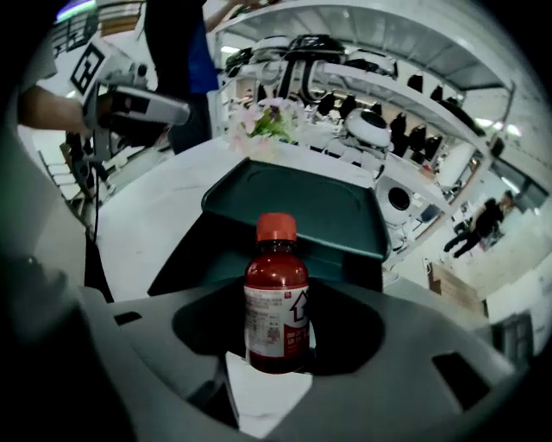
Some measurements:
The vector from the box at (x=293, y=199) to the small bottle at (x=276, y=298) has a length of 13.9 cm.
The vector from the spot at (x=255, y=137) to the spot at (x=282, y=270) has a length of 33.5 cm.
The vector from the spot at (x=291, y=116) to the spot at (x=279, y=289) has a length of 39.8 cm.
The vector from the spot at (x=289, y=261) to the spot at (x=180, y=221) has a length of 25.0 cm.
The small bottle at (x=276, y=298) appears at a camera distance of 7.0 cm.
From the lens, the box at (x=293, y=199) is about 18.7 cm away.
Of the spot at (x=255, y=137) and the spot at (x=282, y=270), the one sitting further away is the spot at (x=255, y=137).
Between the spot at (x=180, y=221) and the spot at (x=279, y=289), the more distant from the lens is the spot at (x=180, y=221).
